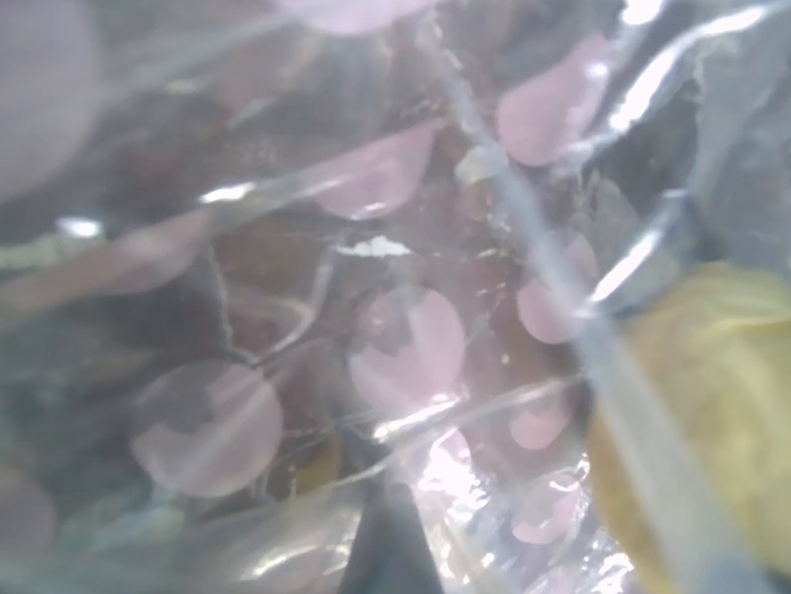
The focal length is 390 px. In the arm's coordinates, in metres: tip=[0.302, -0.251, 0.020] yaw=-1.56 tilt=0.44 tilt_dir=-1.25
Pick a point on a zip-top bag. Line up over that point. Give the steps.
Zip-top bag: at (375, 232)
Spot straight below the gripper: (381, 483)
Offset right in the image: about -0.001 m
Offset up in the image: about 0.061 m
Image right, in the arm's axes = (cos(yaw), sin(yaw)) = (cos(-1.56), sin(-1.56)) = (0.011, -1.000)
Image up, in the arm's axes = (-sin(yaw), cos(yaw)) = (1.000, 0.011)
Move = offset right * image right + offset up * image up = -0.001 * (0.011, -1.000) + 0.061 * (1.000, 0.011) = (0.061, 0.002) m
Goal = tip + move = (0.302, -0.251) + (0.061, 0.002) = (0.363, -0.249) m
Length of the move = sqrt(0.061^2 + 0.002^2) = 0.061 m
Lined up before moving (within 0.02 m)? 0.061 >= 0.02, so no
